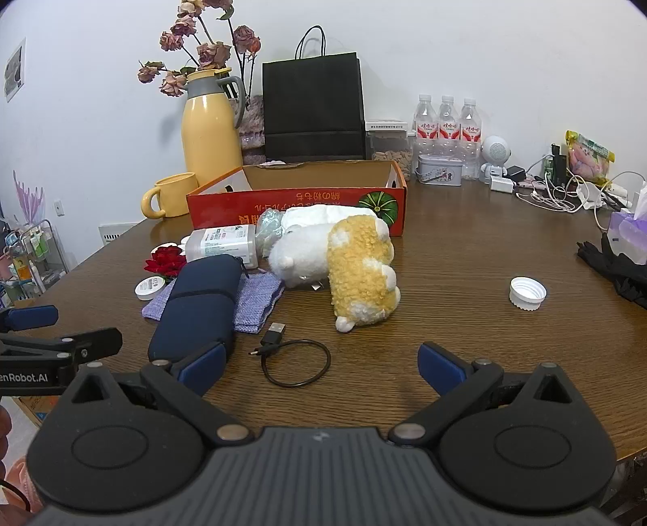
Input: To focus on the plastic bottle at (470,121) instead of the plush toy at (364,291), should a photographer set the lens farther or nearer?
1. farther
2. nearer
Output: 1. farther
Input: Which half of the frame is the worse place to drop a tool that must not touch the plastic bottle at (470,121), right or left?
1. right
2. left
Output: 1. right
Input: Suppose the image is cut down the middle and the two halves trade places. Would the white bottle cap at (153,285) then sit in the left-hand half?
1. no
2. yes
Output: 1. no
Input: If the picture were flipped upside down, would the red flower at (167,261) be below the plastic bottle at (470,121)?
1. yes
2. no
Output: 2. no
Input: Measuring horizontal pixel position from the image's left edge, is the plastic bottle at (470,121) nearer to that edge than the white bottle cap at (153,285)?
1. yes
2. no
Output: 2. no
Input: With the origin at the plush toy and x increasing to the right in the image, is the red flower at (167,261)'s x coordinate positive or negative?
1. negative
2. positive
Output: 1. negative
